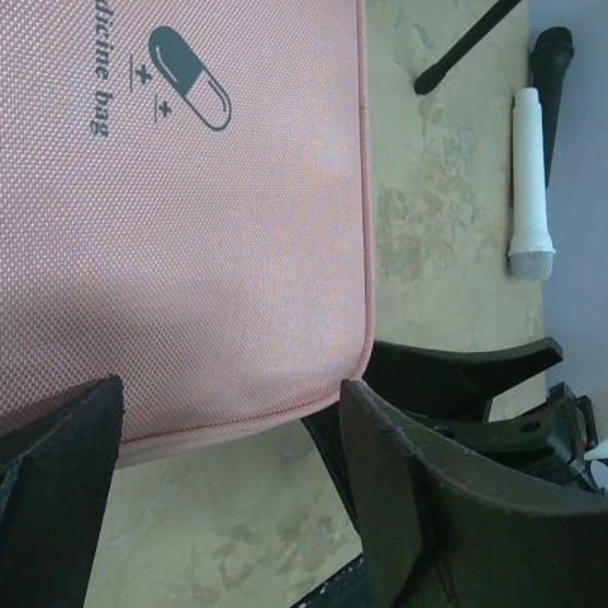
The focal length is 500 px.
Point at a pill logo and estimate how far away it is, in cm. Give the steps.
Location: (179, 63)
Endpoints: (152, 32), (228, 123)
Apparent size = √((228 - 152)² + (123 - 32)²) = 119 px
Actual size ≈ 3.8 cm
Distance from the camera = focal length × actual size / apparent size = 500 × 3.8 / 119 = 16.0 cm
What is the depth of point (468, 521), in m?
0.06
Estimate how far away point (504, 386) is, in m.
0.27
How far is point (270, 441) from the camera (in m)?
0.33
